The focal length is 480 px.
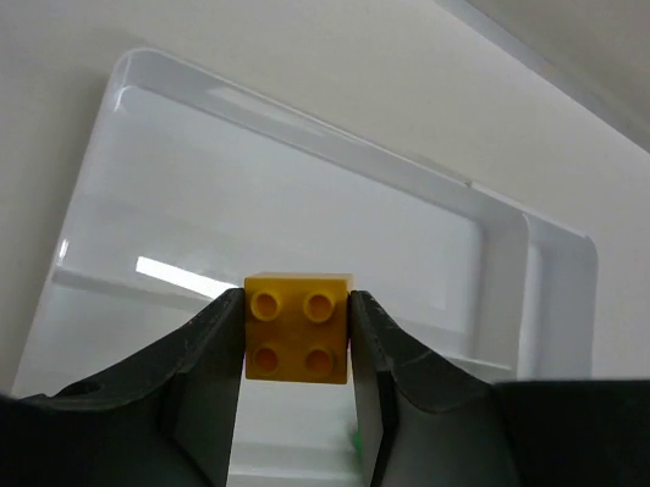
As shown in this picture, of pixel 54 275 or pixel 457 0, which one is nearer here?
pixel 54 275

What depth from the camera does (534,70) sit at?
1.318ft

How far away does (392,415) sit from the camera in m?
0.069

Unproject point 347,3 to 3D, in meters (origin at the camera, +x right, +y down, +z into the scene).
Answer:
(0.015, -0.155, 0.308)

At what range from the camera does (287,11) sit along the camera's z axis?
285 millimetres

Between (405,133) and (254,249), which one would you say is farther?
(405,133)

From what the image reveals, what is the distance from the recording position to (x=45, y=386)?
201mm

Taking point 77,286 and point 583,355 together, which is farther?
point 583,355

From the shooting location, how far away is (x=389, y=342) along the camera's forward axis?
99mm

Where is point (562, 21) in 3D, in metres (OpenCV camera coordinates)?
(0.194, -0.181, 0.388)

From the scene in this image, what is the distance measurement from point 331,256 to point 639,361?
1.112 feet

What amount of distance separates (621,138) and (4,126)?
0.497 m

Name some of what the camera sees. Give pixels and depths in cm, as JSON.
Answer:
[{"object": "yellow brick", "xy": [296, 347], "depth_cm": 13.9}]

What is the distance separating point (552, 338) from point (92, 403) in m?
0.352

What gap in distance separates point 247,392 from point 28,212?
13.2 centimetres

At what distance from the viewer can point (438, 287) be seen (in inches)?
12.33

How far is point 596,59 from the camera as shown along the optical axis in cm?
42.1

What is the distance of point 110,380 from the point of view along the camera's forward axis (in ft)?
0.257
